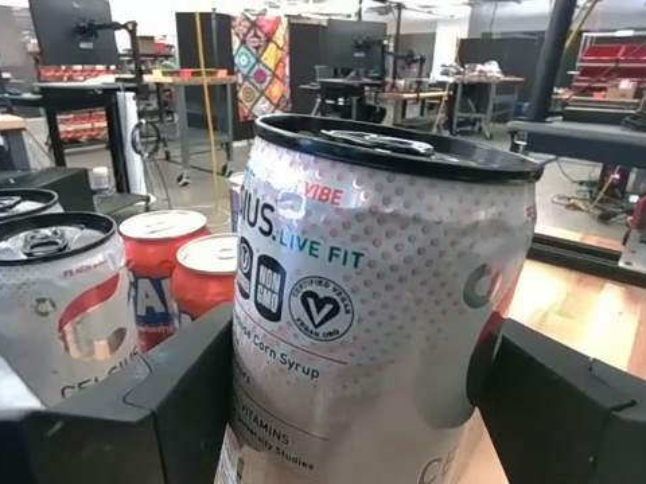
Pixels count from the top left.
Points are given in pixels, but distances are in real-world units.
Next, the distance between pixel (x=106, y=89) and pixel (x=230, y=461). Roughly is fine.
Approximately 3.4 meters

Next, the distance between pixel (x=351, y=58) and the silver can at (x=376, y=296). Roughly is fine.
Approximately 4.3 meters

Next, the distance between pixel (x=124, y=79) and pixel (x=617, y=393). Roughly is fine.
Approximately 3.5 meters

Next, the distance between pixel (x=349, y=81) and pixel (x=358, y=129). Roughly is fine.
Approximately 4.1 meters

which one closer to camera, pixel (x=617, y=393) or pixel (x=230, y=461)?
Pixel (x=617, y=393)

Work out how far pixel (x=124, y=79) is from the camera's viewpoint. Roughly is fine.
Approximately 3.1 meters

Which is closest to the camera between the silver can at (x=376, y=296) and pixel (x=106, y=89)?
The silver can at (x=376, y=296)

